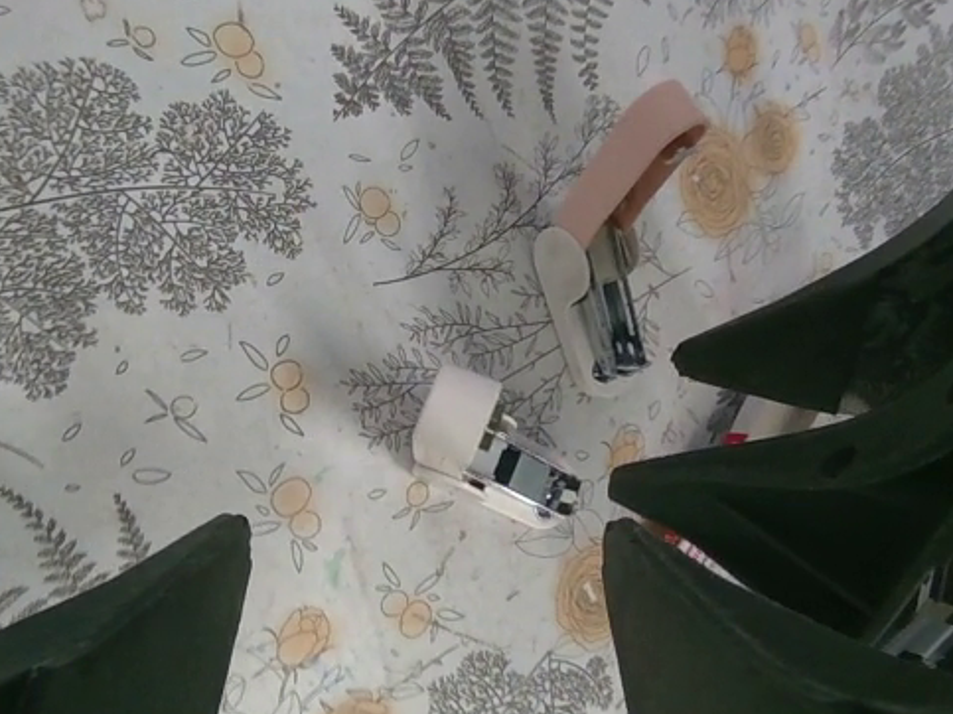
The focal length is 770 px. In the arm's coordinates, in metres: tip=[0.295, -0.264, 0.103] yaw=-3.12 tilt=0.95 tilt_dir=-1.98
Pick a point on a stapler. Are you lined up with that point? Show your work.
Stapler: at (586, 255)
Going straight down, the gripper lands at: (269, 484)
Error right in the picture ~ 0.098 m
Error up in the picture ~ 0.073 m
Picture right, in the arm's axes = (cos(yaw), sin(yaw)) = (cos(-3.12), sin(-3.12)) = (-1.000, -0.022)
Picture up, in the arm's axes = (-sin(yaw), cos(yaw)) = (0.022, -1.000)
Move = error right * picture right + error up * picture up = 0.098 * (-1.000, -0.022) + 0.073 * (0.022, -1.000) = (-0.096, -0.075) m
Goal = tip + move = (0.295, -0.264) + (-0.096, -0.075) = (0.199, -0.339) m
Length of the move = sqrt((-0.096)**2 + (-0.075)**2) = 0.122 m
Lined up (within 0.02 m)? 0.122 >= 0.02, so no
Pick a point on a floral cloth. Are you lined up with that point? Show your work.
Floral cloth: at (162, 221)
Going straight down, the gripper lands at: (269, 484)
Error right in the picture ~ -0.030 m
Error up in the picture ~ 0.074 m
Picture right, in the arm's axes = (cos(yaw), sin(yaw)) = (cos(-3.12), sin(-3.12)) = (-1.000, -0.022)
Picture up, in the arm's axes = (-sin(yaw), cos(yaw)) = (0.022, -1.000)
Move = error right * picture right + error up * picture up = -0.030 * (-1.000, -0.022) + 0.074 * (0.022, -1.000) = (0.032, -0.073) m
Goal = tip + move = (0.295, -0.264) + (0.032, -0.073) = (0.327, -0.337) m
Length of the move = sqrt(0.032**2 + (-0.073)**2) = 0.080 m
Lined up (within 0.02 m)? 0.080 >= 0.02, so no
